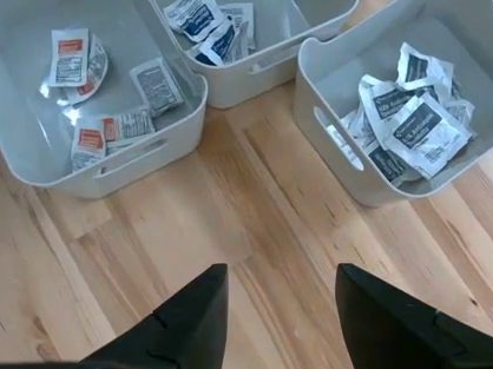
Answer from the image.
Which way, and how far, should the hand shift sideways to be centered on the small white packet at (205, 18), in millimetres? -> 51 mm to the left
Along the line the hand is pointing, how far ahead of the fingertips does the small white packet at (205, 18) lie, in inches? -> 11.0 in
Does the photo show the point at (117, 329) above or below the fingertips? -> below
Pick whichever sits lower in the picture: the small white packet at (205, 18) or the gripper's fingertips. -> the gripper's fingertips
